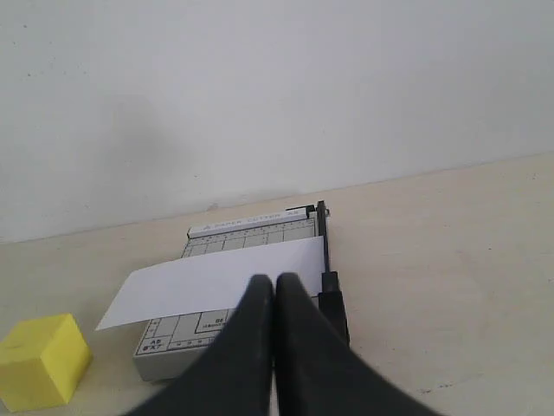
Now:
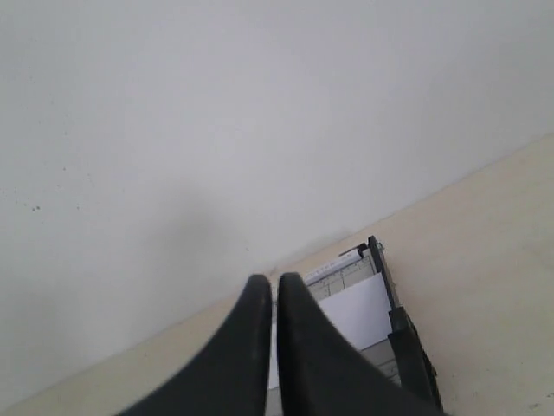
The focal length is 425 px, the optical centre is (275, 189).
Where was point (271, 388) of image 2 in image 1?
[186, 313]
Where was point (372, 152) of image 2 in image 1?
[348, 122]
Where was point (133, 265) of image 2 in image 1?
[71, 156]
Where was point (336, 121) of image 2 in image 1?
[325, 79]
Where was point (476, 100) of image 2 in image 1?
[460, 104]
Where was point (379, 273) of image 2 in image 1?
[321, 236]
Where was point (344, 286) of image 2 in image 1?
[284, 239]
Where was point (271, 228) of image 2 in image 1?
[226, 163]
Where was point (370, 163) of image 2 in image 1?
[342, 131]
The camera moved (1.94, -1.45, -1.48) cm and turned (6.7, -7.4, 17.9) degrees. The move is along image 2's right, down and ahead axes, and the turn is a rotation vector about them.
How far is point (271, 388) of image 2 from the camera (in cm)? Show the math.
Match in image 1: (186, 313)
Lens distortion: small
Without the rotation = (186, 313) rotated by (-6.7, 7.4, -17.9) degrees = (290, 380)
Parallax in x = 290 - 271 = 19 px
Pixels from centre = 290 - 275 = 15 px
Depth = (focal length * move right - pixels from centre * move ahead) / parallax = (425 * 1.94 - 15 * (-1.48)) / 19 = (824.5 - (-22.2)) / 19 = 846.7 / 19 = 44.6 cm
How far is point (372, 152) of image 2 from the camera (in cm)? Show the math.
Match in image 1: (348, 122)
Lens distortion: small
Without the rotation = (348, 122) rotated by (-6.7, 7.4, -17.9) degrees = (387, 142)
Parallax in x = 387 - 372 = 15 px
Pixels from centre = 387 - 275 = 112 px
Depth = (focal length * move right - pixels from centre * move ahead) / parallax = (425 * 1.94 - 112 * (-1.48)) / 15 = (824.5 - (-165.76)) / 15 = 990.26 / 15 = 66.0 cm
